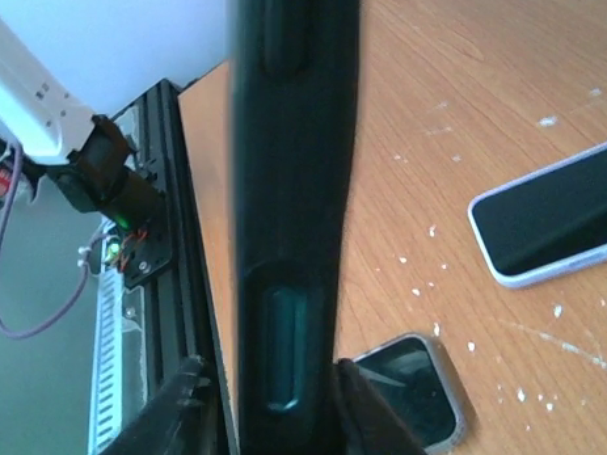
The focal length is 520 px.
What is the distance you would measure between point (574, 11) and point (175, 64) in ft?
1.888

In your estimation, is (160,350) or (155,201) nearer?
(160,350)

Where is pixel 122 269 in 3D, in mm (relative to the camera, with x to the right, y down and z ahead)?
(-206, 48, 573)

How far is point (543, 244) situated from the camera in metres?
0.340

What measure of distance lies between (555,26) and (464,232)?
0.212m

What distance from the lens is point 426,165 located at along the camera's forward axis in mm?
440

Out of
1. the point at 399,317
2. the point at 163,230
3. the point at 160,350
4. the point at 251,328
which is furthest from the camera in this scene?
the point at 163,230

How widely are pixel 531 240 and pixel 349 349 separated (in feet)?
0.480

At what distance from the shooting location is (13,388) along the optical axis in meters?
0.576

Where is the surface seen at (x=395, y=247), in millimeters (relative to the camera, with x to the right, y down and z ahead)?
(72, 15, 413)

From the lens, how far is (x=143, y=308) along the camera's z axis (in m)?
0.530

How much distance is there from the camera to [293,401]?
71mm

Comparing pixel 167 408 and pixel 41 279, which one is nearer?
pixel 167 408

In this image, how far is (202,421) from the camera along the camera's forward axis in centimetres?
8.3

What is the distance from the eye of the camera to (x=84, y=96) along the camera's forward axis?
2.656 feet

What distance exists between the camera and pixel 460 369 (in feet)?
1.108

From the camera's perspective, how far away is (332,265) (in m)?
0.063

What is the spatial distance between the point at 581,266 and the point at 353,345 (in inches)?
6.27

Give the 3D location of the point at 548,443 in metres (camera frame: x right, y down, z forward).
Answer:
(0.133, 0.117, 0.293)

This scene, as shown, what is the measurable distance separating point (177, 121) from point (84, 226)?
0.200 metres

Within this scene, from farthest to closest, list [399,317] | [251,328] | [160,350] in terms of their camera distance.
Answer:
[160,350], [399,317], [251,328]

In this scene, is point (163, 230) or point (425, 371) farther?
point (163, 230)

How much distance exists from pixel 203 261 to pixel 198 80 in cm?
33.8
